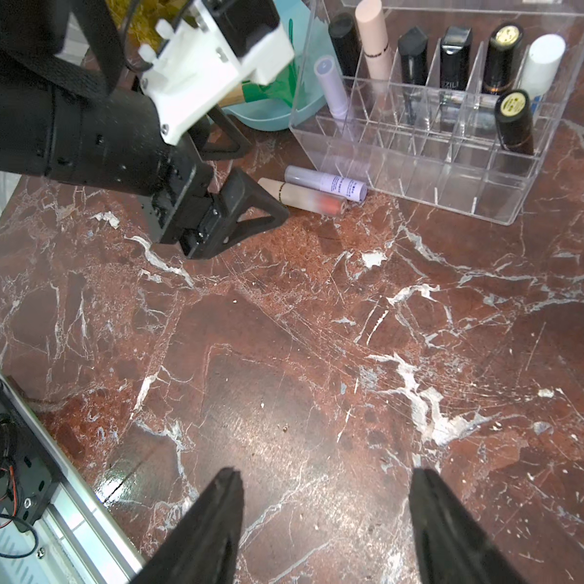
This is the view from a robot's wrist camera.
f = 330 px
Query: Please estimate the fingertips' distance from the light blue bowl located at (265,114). Reply in plain English.
Result: The gap between the jaw tips and the light blue bowl is about 35cm.
